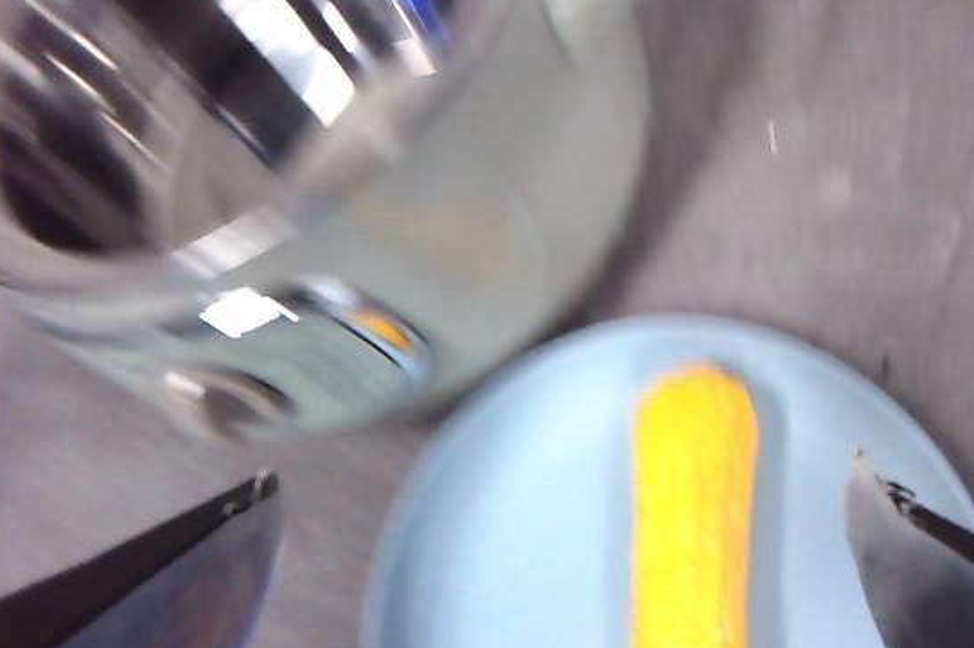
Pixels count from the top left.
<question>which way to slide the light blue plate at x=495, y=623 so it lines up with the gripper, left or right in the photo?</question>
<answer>right</answer>
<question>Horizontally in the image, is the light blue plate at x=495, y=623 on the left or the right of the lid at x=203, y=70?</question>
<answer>right</answer>
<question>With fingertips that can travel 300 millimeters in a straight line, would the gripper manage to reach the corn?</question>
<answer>Yes.</answer>
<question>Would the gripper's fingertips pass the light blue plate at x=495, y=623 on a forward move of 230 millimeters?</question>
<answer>Yes.</answer>
